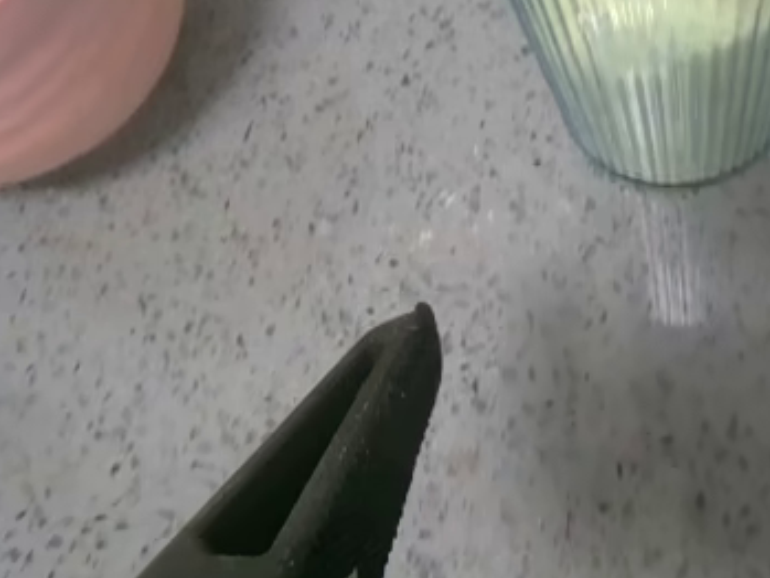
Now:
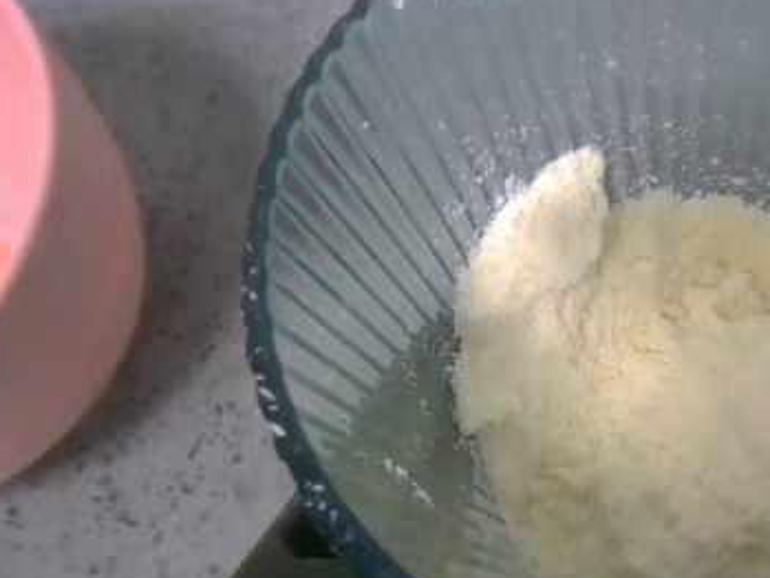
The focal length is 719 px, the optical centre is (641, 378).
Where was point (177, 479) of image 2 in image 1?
[236, 157]
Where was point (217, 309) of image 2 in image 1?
[251, 22]
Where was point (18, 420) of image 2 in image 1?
[98, 55]
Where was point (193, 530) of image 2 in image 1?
[254, 195]
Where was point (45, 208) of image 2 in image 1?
out of view
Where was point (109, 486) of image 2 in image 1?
[179, 170]
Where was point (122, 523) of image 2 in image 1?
[194, 197]
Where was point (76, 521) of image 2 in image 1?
[155, 200]
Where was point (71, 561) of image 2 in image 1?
[156, 230]
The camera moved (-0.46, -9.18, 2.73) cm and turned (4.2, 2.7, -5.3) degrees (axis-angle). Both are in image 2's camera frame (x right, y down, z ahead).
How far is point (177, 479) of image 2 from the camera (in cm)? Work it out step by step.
Same point in image 1: (236, 157)
Lens distortion: small
Without the rotation = (236, 157) rotated by (-4.2, -2.7, 5.3) degrees = (220, 170)
Parallax in y = 170 − 479 = -309 px
Pixels from centre = 170 − 378 = -208 px
Depth = (focal length × move down − pixels from centre × move ahead) ÷ parallax = (719 × (-9.18) − (-208) × 2.73) ÷ (-309) = (-6600.42 − (-567.84)) ÷ (-309) = -6032.58 ÷ (-309) = 19.5 cm
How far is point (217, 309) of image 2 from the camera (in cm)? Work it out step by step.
Same point in image 1: (251, 22)
Lens distortion: small
Without the rotation = (251, 22) rotated by (-4.2, -2.7, 5.3) degrees = (253, 42)
Parallax in y = 42 − 309 = -267 px
Pixels from centre = 42 − 378 = -336 px
Depth = (focal length × move down − pixels from centre × move ahead) ÷ parallax = (719 × (-9.18) − (-336) × 2.73) ÷ (-267) = (-6600.42 − (-917.28)) ÷ (-267) = -5683.14 ÷ (-267) = 21.3 cm
